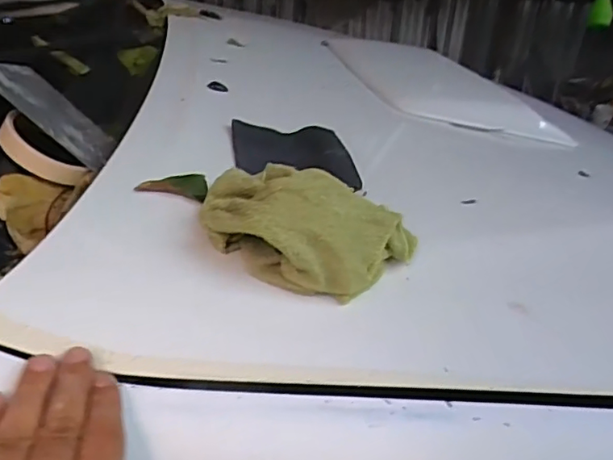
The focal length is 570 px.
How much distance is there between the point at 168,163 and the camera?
1.628ft

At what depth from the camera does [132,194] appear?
1.419 ft

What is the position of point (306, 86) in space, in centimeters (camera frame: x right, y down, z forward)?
(0.1, -20.1, 80.3)

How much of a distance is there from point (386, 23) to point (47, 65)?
1900mm

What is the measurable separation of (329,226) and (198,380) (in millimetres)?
134

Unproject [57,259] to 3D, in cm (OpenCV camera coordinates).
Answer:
(-15.8, 1.9, 36.4)

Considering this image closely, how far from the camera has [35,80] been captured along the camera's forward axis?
55.6cm

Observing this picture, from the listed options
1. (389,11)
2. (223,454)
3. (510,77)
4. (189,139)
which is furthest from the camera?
(510,77)

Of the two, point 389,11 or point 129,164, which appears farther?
point 389,11

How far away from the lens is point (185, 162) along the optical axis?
1.660 ft

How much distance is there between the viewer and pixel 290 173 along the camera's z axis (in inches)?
16.75

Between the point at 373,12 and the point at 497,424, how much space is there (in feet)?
7.204

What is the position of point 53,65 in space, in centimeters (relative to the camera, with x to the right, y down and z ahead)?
(-30.4, -19.8, 68.7)

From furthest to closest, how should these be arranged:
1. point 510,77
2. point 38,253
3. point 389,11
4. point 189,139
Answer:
point 510,77
point 389,11
point 189,139
point 38,253

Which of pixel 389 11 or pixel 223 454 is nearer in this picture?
pixel 223 454

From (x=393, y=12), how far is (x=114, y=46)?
5.519 ft

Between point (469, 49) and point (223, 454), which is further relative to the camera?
point (469, 49)

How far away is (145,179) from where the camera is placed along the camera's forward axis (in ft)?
1.522

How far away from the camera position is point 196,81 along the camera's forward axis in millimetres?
712

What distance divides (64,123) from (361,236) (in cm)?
31.8

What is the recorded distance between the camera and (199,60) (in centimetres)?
81.4

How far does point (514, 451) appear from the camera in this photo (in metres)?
0.362

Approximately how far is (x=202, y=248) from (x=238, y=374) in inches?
4.39
